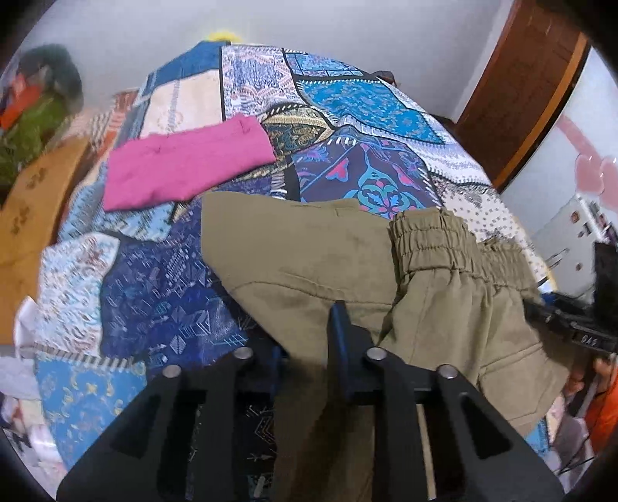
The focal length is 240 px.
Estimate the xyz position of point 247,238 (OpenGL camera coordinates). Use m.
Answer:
(-0.037, 0.006, -0.133)

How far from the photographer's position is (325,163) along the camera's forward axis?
0.733ft

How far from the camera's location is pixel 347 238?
14.5cm

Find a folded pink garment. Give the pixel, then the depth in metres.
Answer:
(185, 166), 0.288 metres

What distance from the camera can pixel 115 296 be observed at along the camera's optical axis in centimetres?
16.2

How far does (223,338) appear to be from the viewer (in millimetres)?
124

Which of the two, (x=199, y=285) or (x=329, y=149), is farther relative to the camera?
(x=329, y=149)

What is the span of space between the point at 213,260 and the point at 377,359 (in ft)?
0.335

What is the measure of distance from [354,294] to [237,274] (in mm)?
64

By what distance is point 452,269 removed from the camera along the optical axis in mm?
137

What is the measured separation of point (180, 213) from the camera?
0.264 m

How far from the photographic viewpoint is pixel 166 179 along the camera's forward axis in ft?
0.884

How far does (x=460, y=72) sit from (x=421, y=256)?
91.86 inches

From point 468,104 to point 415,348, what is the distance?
2.496 meters

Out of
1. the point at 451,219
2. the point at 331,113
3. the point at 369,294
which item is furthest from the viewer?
the point at 331,113

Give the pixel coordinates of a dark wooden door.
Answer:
(529, 85)

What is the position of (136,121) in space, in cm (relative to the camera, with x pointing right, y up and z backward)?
(-36.0, 26.3, -33.4)

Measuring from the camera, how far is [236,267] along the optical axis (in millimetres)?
124

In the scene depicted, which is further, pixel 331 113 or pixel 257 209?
pixel 331 113
